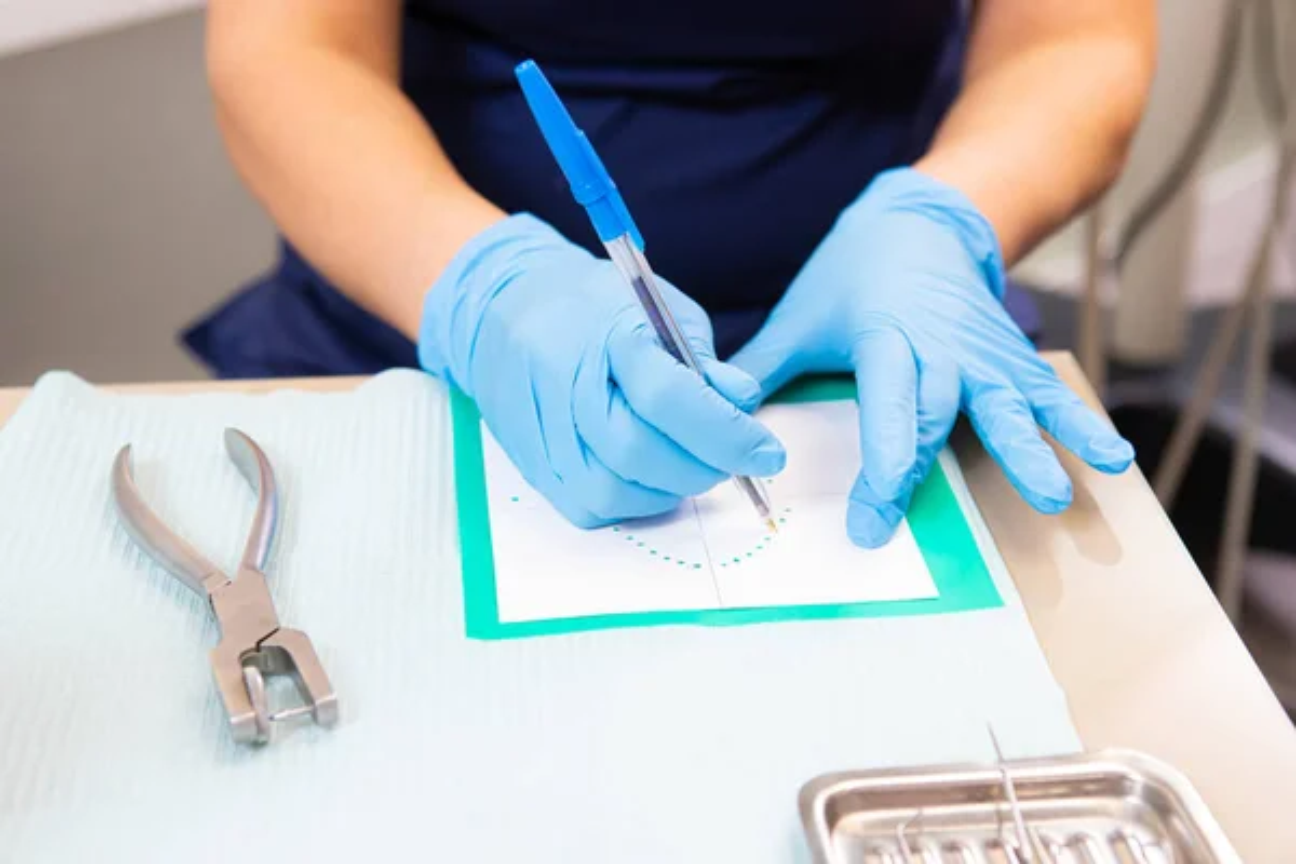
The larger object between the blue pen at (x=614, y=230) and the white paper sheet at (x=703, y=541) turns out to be the blue pen.
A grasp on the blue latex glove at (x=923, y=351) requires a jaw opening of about 11.5 centimetres.
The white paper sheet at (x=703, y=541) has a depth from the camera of 63.5 centimetres.
